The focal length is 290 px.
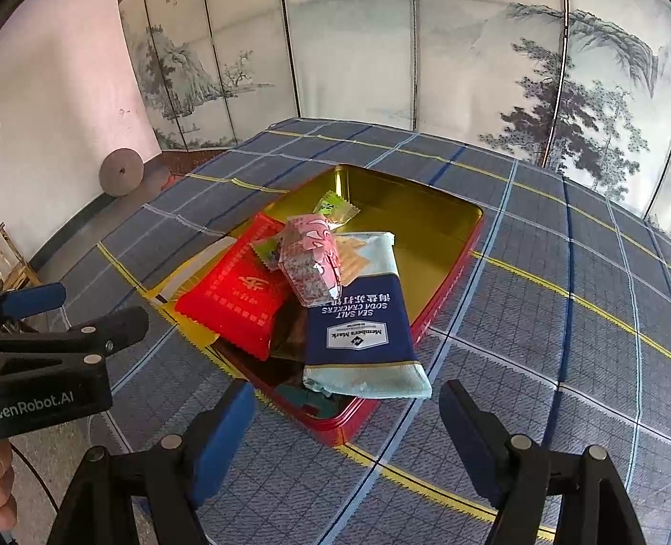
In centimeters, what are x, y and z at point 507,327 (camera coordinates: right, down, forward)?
(14.2, 4.3, 20.9)

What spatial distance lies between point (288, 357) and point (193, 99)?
1801 millimetres

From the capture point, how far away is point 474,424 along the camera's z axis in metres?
0.074

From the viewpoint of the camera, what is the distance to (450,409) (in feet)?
0.300

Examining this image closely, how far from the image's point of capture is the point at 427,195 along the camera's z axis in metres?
0.280

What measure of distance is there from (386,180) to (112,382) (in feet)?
1.121

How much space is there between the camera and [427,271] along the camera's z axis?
0.261 m

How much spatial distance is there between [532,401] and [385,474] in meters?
0.118

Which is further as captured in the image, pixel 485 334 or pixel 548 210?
pixel 548 210

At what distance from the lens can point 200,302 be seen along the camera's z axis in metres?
0.158

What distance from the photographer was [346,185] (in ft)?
1.109

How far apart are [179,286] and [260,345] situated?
7.9cm

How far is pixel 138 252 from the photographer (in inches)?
13.25

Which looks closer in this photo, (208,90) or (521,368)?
(521,368)

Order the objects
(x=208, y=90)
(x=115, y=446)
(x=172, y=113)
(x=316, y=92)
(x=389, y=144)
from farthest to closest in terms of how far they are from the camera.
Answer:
1. (x=172, y=113)
2. (x=208, y=90)
3. (x=316, y=92)
4. (x=389, y=144)
5. (x=115, y=446)

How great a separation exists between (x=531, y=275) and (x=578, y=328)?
7.4 centimetres

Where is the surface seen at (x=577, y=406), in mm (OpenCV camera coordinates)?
(185, 97, 148)

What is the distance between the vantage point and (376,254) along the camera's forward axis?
187 mm

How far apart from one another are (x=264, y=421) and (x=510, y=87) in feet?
3.418

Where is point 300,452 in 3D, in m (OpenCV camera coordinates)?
(-0.023, 0.113, 0.158)

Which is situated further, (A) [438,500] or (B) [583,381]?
(B) [583,381]

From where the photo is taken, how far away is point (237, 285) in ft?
0.560

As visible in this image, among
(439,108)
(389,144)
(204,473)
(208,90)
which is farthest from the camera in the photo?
(208,90)
